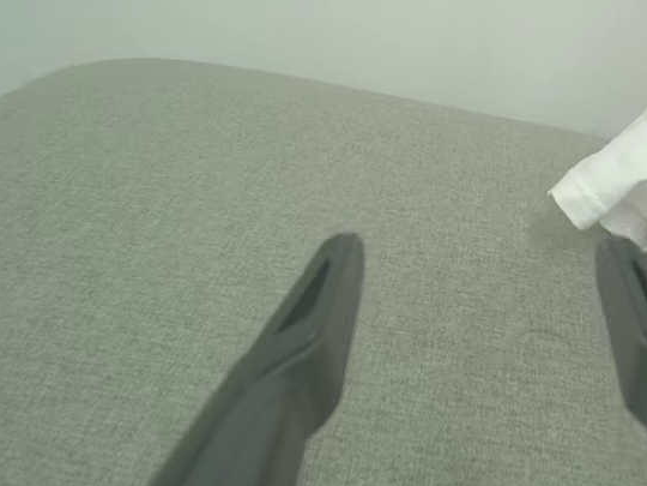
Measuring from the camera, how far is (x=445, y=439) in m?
0.199

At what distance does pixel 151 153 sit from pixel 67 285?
110mm

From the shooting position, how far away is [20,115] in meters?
0.404

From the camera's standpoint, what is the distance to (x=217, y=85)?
447 mm

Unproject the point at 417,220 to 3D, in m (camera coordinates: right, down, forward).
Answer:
(0.048, -0.012, 0.296)

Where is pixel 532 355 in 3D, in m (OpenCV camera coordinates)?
(0.083, 0.046, 0.224)

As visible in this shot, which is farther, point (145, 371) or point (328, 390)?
point (145, 371)

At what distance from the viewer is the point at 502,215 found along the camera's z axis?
300 mm

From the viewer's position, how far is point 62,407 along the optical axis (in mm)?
219

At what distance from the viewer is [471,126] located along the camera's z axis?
405mm

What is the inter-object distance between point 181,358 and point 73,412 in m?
0.037

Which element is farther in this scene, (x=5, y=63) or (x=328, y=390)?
(x=5, y=63)

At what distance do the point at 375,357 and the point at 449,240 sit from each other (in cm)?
8.3

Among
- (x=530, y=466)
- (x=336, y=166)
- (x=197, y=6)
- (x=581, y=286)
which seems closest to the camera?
(x=530, y=466)

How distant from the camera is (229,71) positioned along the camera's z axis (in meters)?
0.493

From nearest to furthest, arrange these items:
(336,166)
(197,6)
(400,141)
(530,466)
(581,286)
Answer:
(530,466)
(581,286)
(336,166)
(400,141)
(197,6)

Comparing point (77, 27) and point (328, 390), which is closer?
point (328, 390)

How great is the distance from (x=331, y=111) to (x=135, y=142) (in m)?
0.125

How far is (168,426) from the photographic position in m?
0.210

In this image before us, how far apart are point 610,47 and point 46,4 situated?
1.970 ft

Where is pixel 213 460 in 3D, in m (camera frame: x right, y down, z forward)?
(-0.012, 0.025, 0.070)

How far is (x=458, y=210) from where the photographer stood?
304mm

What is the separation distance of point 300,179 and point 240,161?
1.51 inches
